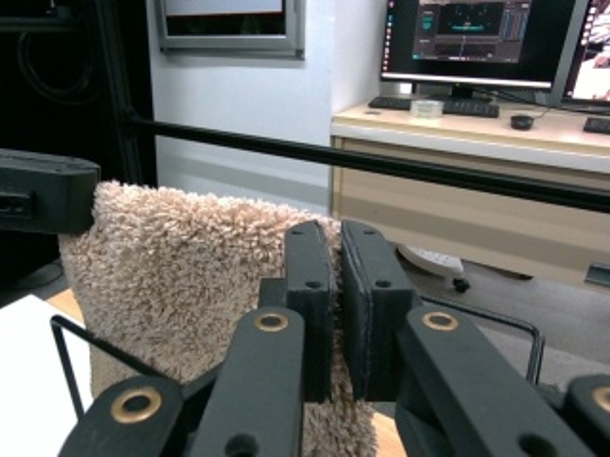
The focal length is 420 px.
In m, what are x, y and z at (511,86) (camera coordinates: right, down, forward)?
(0.717, -0.494, 1.452)

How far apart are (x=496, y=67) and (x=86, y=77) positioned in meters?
1.434

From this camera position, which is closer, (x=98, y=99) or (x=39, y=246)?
(x=98, y=99)

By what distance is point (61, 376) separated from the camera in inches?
19.51

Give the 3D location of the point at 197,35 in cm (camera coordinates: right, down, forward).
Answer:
(-39.2, -70.4, 148.8)

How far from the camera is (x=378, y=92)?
5.580 feet

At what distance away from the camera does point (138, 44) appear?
154.7 cm

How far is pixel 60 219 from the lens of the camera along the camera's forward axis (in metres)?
0.145

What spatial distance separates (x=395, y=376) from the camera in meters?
0.079

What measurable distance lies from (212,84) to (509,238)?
1163 millimetres

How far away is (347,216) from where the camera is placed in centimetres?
154.5

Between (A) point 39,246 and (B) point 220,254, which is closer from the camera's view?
(B) point 220,254

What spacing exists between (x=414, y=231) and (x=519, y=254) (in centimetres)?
32.5

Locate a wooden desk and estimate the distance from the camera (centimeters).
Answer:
[498,162], 116.8 centimeters

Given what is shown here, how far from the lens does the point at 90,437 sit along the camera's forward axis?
4.7 cm

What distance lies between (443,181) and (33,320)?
32.95 inches

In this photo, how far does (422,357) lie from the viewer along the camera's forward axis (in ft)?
0.213

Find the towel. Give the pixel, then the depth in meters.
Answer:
(176, 277), 0.146 meters
